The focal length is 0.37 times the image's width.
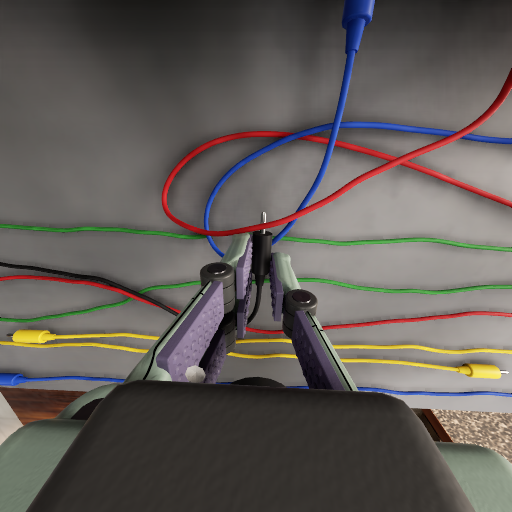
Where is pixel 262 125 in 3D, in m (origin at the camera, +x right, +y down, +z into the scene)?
(0.005, -0.092, 0.147)

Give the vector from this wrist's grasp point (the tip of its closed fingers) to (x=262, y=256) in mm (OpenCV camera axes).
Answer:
(1, -12, 3)

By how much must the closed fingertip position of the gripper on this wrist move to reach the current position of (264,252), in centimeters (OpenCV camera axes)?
(0.3, -1.5, 0.2)

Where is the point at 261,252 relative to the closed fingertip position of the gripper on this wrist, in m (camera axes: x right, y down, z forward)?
(0.001, -0.015, 0.002)

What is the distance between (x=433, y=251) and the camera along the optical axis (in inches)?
7.03

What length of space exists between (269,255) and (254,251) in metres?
0.010

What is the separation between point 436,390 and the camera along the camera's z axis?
24.3 cm

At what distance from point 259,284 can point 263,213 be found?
4.9cm

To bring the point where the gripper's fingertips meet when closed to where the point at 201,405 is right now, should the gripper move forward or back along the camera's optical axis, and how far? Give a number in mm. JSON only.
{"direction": "back", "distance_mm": 113}

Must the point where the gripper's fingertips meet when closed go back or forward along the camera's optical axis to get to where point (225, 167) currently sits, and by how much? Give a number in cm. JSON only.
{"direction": "forward", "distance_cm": 2.7}

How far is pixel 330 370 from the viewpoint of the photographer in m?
0.064

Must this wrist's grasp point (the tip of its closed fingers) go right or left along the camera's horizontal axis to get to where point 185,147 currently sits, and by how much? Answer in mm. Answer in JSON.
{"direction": "left", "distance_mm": 55}

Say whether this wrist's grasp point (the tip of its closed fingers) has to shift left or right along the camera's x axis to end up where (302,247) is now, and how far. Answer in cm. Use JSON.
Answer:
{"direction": "right", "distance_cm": 3.7}

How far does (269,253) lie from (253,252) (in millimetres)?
10

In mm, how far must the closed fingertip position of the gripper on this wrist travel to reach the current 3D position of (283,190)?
74

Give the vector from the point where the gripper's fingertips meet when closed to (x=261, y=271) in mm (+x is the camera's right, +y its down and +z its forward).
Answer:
(1, -2, 7)

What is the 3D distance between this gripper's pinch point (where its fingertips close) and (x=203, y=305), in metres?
0.065

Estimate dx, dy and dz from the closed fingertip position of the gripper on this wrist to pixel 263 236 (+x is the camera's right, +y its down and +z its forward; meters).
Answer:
(0.002, -0.025, -0.002)

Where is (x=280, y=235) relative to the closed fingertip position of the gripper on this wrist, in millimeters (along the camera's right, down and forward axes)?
(14, -26, 9)

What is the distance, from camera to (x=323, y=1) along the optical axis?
122mm
